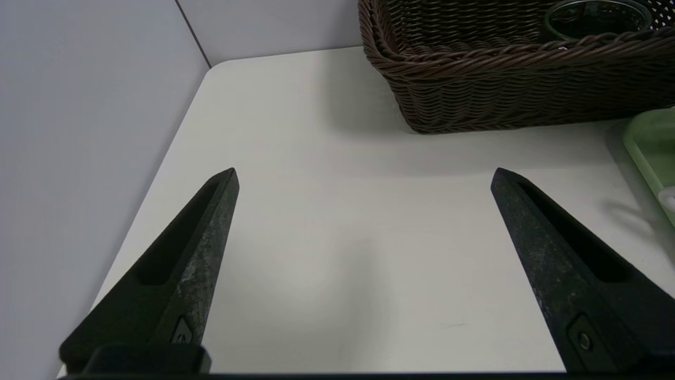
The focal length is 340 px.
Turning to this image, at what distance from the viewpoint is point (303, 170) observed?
0.318 meters

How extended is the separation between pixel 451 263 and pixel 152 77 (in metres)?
0.343

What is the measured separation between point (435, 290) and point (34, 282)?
277 millimetres

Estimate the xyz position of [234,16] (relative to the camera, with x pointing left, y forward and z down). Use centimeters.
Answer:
(12.1, 41.2, -20.9)

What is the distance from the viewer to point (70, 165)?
26.2 centimetres

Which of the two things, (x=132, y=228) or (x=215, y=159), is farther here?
(x=215, y=159)

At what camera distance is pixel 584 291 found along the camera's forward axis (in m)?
0.073

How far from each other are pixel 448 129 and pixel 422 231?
0.107 meters

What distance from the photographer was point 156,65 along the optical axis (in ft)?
1.192

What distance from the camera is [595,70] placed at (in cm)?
22.9

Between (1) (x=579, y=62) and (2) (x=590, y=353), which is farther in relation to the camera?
(1) (x=579, y=62)

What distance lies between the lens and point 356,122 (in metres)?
0.345

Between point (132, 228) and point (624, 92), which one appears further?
point (132, 228)

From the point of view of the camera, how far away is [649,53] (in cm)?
20.7

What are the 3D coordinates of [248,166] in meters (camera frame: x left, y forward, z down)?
(0.084, 0.334, -0.021)

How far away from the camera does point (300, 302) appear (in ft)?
0.801

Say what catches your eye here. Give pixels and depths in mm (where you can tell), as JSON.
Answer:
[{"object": "dark basket", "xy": [501, 79], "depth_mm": 241}, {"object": "glass dish", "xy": [596, 16]}]

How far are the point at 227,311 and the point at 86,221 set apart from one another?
14.0 cm
